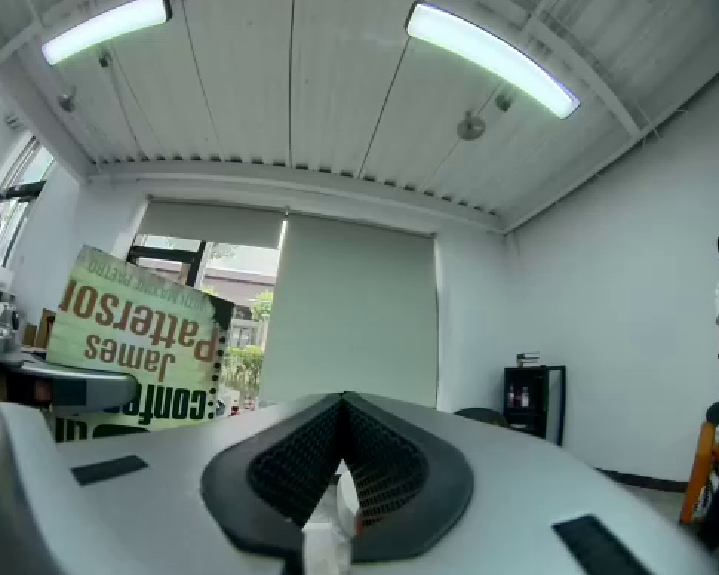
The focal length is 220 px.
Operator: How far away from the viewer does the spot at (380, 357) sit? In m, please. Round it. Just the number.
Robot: 2.14
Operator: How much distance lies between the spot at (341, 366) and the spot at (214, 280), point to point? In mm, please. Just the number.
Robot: 1638
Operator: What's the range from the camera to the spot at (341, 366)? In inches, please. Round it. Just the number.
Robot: 80
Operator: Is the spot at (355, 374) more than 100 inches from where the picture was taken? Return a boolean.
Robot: false
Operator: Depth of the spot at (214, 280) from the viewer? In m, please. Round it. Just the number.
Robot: 2.16
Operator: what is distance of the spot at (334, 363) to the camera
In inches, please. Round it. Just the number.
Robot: 80
